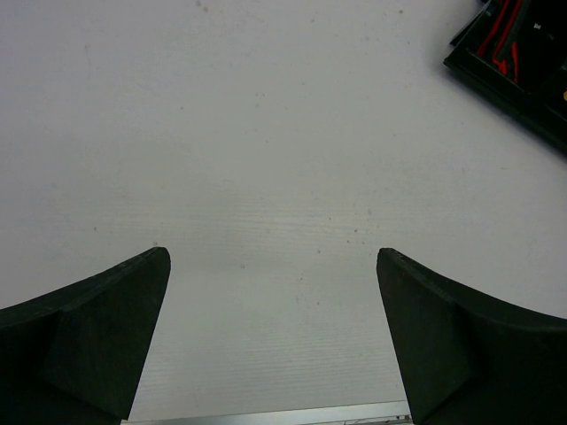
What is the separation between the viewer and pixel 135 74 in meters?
0.385

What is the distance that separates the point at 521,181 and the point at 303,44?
1.116 feet

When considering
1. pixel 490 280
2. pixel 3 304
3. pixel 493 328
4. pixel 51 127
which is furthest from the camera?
pixel 490 280

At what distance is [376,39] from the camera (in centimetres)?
45.7

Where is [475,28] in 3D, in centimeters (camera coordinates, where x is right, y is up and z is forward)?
(22.8, 22.7, 41.1)

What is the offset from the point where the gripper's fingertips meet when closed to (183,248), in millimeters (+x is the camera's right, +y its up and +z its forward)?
(-100, -16, 211)

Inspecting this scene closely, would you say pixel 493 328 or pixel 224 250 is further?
pixel 224 250

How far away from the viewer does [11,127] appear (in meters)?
0.350

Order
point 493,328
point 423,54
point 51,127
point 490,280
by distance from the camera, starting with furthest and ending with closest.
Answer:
1. point 423,54
2. point 490,280
3. point 51,127
4. point 493,328

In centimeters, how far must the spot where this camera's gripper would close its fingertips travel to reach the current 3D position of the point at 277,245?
23.1

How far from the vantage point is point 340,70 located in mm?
437

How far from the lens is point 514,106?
43.5cm

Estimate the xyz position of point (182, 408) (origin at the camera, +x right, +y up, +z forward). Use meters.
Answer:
(-0.100, -0.186, 0.333)

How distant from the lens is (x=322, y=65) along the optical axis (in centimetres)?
43.3

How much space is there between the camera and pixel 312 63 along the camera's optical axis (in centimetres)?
43.1

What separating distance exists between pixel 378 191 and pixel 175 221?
23.6cm

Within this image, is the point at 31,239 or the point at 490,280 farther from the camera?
the point at 490,280

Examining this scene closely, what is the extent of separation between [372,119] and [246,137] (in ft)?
0.527

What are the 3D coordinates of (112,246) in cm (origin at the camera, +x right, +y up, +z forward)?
(-17.6, -3.0, 34.8)

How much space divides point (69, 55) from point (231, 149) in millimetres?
204

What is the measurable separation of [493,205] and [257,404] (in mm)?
374

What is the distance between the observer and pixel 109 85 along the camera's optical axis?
1.238 ft

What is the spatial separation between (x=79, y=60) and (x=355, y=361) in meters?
0.447

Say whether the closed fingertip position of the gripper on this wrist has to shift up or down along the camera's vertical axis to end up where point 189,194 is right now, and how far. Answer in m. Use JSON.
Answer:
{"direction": "up", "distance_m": 0.041}

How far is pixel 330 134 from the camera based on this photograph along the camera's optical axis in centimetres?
41.7

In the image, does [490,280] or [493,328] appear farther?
[490,280]

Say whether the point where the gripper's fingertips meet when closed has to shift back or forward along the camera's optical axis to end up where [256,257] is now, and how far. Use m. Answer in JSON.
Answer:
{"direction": "forward", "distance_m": 0.224}
